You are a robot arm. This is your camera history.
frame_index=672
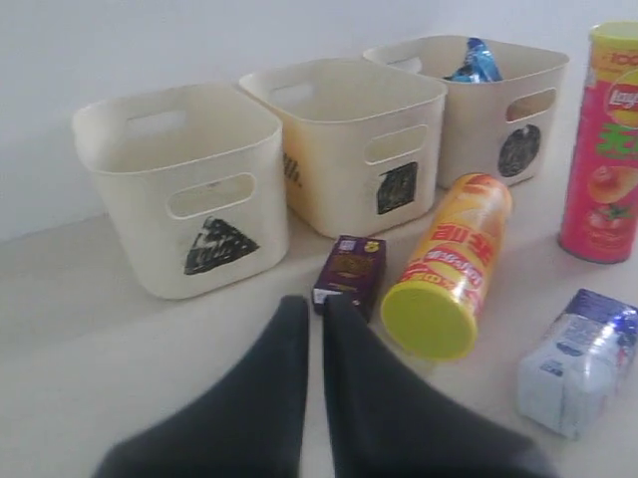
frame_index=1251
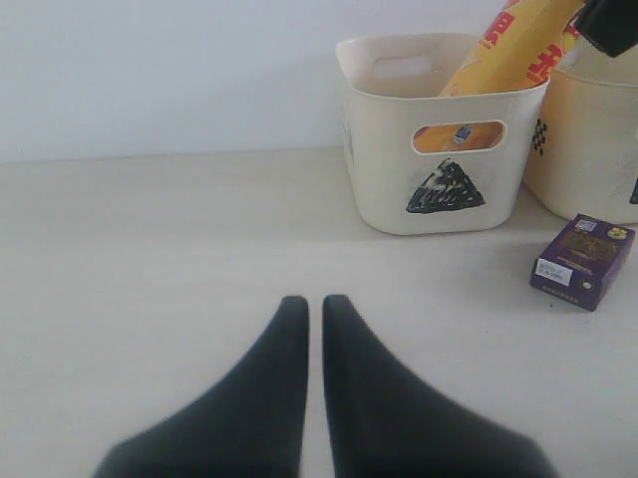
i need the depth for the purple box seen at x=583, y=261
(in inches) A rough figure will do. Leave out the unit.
15
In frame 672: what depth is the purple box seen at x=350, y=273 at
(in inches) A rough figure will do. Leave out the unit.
17
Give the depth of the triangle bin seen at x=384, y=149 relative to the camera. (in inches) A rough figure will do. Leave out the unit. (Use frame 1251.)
17
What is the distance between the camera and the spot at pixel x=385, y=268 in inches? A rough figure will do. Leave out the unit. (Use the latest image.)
17
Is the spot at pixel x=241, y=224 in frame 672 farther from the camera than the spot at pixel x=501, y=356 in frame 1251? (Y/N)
Y
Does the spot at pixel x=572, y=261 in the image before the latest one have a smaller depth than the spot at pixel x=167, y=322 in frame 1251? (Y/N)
N
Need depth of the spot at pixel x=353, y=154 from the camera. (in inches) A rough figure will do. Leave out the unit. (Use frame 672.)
19
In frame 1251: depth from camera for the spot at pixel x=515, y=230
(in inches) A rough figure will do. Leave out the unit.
19
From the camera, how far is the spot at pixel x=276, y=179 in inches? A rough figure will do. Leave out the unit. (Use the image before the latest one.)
18
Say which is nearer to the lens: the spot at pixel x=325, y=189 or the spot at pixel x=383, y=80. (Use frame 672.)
spot at pixel x=325, y=189
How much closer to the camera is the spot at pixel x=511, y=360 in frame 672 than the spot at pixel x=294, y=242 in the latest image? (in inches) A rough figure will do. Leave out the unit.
4
